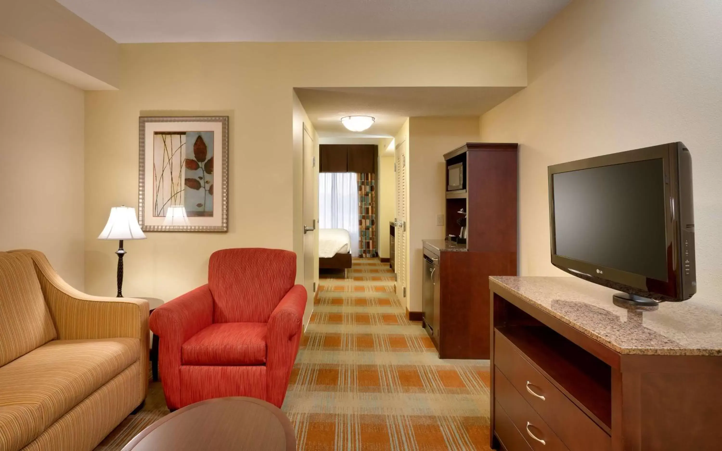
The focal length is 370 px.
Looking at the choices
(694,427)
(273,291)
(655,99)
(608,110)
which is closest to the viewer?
(694,427)

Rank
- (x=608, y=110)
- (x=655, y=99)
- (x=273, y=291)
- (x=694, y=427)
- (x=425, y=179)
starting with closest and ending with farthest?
(x=694, y=427) → (x=655, y=99) → (x=608, y=110) → (x=273, y=291) → (x=425, y=179)

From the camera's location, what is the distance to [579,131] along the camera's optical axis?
7.48 ft

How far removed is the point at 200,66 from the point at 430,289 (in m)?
2.83

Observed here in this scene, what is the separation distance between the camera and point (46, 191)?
2682 millimetres

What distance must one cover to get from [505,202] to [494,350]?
155 centimetres

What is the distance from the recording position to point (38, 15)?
89.9 inches

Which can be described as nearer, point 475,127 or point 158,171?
point 158,171

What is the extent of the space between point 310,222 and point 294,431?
295 cm

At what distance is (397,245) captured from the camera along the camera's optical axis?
515cm

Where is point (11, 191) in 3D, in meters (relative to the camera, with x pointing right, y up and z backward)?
(-2.28, 0.22, -2.40)

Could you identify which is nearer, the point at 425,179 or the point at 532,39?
the point at 532,39

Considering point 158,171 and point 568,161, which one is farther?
point 158,171

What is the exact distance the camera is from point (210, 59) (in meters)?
3.04

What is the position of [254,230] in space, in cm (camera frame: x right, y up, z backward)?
(-89, -4, -307)

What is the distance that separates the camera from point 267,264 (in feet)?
9.02

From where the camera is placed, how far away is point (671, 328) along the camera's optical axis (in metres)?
1.18

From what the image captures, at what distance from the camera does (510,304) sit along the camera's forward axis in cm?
196

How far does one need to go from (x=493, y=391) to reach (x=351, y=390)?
1.04 m

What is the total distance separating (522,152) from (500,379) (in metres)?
1.93

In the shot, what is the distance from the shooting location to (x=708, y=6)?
148 centimetres

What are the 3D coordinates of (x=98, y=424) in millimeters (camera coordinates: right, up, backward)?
(-1308, -992, -1830)

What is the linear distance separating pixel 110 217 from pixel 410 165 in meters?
2.78
